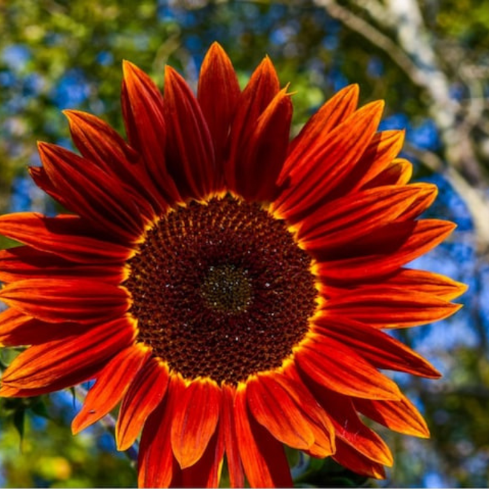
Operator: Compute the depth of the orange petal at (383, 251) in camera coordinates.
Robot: About 39 cm.
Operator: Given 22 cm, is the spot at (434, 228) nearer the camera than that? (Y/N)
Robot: N
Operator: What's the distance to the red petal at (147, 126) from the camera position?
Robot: Roughly 37 cm.
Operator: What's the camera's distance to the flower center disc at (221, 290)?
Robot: 41 cm or so.
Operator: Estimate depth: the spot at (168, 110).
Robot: Close to 37 cm.
